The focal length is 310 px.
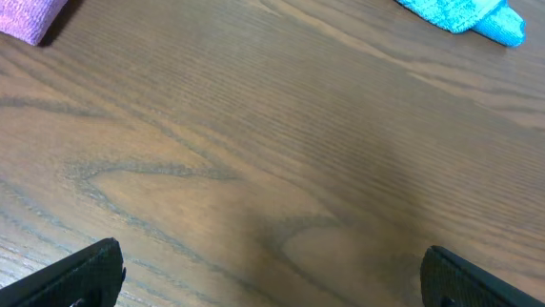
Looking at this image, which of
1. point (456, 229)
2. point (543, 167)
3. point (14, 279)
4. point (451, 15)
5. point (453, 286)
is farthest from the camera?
point (451, 15)

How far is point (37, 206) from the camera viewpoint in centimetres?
19.2

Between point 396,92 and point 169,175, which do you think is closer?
point 169,175

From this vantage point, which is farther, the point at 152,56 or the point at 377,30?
the point at 377,30

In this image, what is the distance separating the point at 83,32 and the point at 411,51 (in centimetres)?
31.8

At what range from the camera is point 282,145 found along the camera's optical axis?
249 millimetres

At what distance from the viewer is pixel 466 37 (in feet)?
1.20

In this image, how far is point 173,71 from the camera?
10.17 inches

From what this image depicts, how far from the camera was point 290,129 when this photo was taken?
25.8 cm

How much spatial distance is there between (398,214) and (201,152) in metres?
0.16

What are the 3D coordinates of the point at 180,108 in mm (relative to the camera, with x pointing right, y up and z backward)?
(-73, 36, -245)

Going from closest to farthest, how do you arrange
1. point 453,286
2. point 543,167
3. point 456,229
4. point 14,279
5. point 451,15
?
1. point 453,286
2. point 14,279
3. point 456,229
4. point 543,167
5. point 451,15

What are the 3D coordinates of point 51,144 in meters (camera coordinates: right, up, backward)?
(-0.153, 0.006, -0.211)

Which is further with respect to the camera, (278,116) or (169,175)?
(278,116)

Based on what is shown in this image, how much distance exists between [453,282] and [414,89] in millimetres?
267

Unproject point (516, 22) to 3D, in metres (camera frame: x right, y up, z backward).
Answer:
(0.295, 0.158, -0.373)

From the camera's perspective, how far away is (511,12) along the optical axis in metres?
0.38

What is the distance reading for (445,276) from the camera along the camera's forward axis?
0.08m

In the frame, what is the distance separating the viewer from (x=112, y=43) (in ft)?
0.85

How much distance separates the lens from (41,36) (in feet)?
0.78

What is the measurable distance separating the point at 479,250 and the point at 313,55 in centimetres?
21.9

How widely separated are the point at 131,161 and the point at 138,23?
13.5cm

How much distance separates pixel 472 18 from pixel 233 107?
30.1 cm
